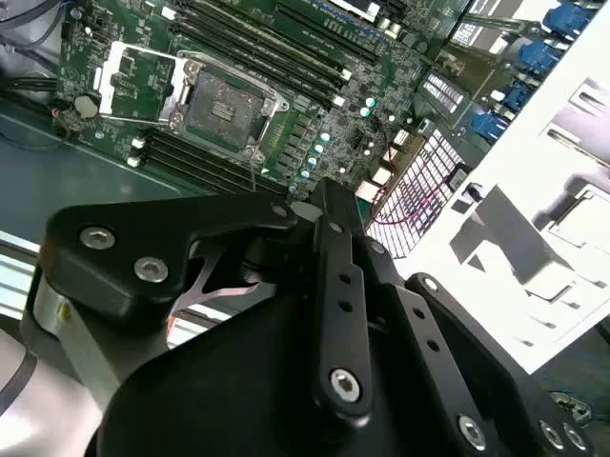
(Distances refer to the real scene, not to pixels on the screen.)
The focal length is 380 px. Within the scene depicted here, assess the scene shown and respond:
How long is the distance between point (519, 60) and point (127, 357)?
0.773ft

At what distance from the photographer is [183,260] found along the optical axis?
0.259 ft

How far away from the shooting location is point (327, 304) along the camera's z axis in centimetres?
8.0

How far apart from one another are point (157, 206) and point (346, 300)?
5.0cm

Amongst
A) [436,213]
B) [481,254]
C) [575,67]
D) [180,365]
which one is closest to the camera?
[180,365]

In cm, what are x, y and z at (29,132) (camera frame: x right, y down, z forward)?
(-25.0, -8.6, 34.1)

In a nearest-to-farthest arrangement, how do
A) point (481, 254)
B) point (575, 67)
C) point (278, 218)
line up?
point (278, 218)
point (575, 67)
point (481, 254)

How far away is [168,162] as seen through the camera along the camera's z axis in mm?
365

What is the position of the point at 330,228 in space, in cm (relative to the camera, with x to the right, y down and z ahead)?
(0.8, 0.0, 11.5)

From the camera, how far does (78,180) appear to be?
32.3 centimetres

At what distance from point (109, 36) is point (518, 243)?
14.84 inches

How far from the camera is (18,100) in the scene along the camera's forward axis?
0.357m

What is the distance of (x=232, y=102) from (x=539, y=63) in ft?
0.764

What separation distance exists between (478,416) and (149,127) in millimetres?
355

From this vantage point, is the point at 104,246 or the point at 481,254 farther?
the point at 481,254

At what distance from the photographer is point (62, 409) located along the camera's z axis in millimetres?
388

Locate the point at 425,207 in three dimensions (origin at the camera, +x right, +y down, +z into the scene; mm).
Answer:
(80, -13, 247)

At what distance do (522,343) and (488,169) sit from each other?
41.7 cm

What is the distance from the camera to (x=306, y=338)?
0.243ft

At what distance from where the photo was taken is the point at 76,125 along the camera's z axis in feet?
1.158

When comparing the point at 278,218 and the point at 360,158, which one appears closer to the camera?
the point at 278,218

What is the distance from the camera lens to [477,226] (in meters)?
0.391

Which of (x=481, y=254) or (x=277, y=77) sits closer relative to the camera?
(x=277, y=77)
